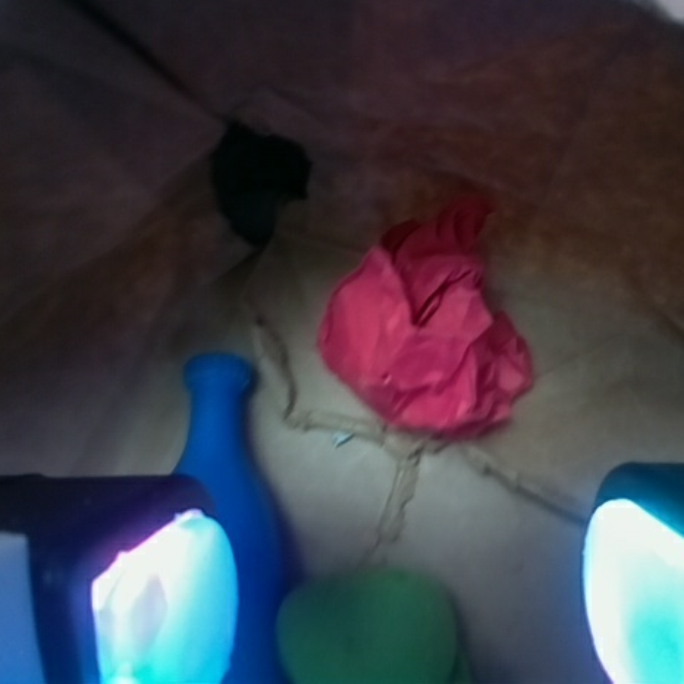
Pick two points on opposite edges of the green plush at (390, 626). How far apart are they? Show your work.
Physical span ≈ 3.9 cm
Edge pixels: (276, 626), (455, 626)
Span in the image = 455 - 276 = 179 px
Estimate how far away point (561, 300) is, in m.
0.147
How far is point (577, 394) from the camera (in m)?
0.140
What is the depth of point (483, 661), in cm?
11.9
